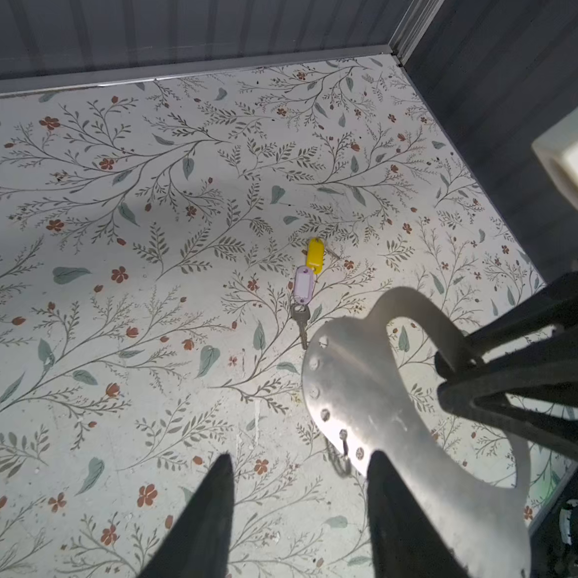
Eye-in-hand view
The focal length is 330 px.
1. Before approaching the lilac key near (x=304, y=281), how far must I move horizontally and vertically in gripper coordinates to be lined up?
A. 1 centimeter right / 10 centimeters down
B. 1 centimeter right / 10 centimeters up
A
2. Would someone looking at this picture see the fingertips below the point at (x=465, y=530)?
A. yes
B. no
B
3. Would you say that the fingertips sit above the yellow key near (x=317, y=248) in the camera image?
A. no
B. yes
A
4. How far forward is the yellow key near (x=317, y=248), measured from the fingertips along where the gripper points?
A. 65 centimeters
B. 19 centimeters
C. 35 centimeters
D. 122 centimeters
C
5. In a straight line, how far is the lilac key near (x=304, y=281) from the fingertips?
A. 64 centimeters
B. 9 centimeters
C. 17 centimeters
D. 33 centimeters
D
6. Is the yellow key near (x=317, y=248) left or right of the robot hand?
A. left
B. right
B
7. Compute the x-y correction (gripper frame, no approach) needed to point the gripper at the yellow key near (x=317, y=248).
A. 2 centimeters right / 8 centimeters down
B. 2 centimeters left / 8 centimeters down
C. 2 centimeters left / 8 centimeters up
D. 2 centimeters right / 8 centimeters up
A
